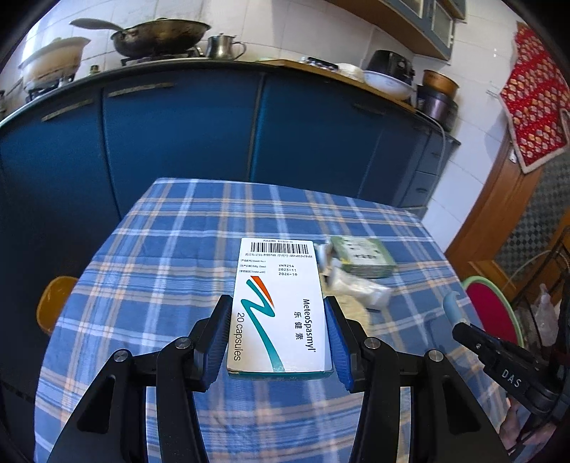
Query: Compared to the spot at x=270, y=301, how much farther from the lens is the spot at x=456, y=162? Tell me briefly.
Result: Just about 0.855 m.
Query: Compared to the spot at x=219, y=97, how much farther from the lens is the spot at x=325, y=173? Tell me briefly.
Result: Just about 0.289 m.
Query: Compared to the spot at x=176, y=110, how much farther from the lens is the spot at x=190, y=167? Tell me briefly.
Result: Just about 0.111 m.
Query: Given 0.13 m, is the spot at x=229, y=290 nearer the camera than that?
Result: no
Query: Please estimate how far the spot at x=229, y=290 lies from the spot at x=190, y=167. Tell me briefly.
Result: That's roughly 0.405 m.
Query: So how far is the spot at x=270, y=301 from the spot at x=219, y=97? Tell me briefly.
Result: Somewhere around 0.490 m.
